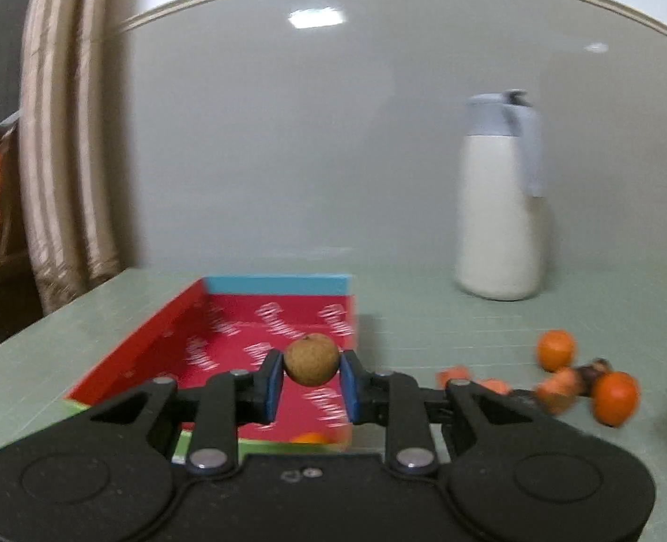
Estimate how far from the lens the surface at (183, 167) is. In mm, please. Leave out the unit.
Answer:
591
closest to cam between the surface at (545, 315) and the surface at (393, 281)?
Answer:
surface at (545, 315)
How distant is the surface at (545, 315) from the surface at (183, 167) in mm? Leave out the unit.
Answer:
630
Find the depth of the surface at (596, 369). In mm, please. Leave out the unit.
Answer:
213
